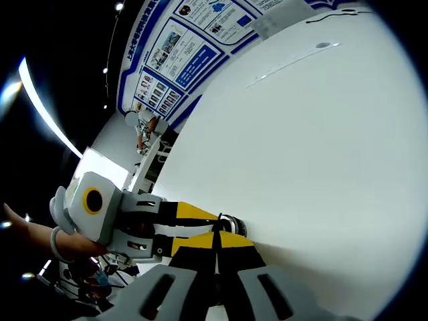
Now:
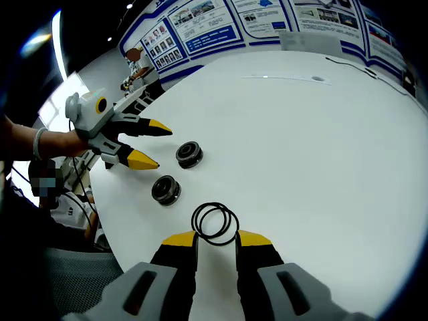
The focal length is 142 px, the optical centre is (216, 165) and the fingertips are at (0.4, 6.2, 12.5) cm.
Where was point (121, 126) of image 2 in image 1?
[139, 217]
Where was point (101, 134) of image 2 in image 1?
[118, 231]
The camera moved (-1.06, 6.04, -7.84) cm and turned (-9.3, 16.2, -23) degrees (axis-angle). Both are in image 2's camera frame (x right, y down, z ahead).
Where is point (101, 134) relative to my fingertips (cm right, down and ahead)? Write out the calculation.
In image 1: (118, 231)
Lens distortion: too large to triangulate
Estimated depth: about 17.7 cm
Right of the camera: about -19.6 cm
Down from the camera: about -5.3 cm
From the fingertips = (right, down, depth) - fingertips = (-19.6, -5.3, 17.7) - (0.4, 6.2, 12.5) = (-20.0, -11.5, 5.2) cm
Between the fingers? no
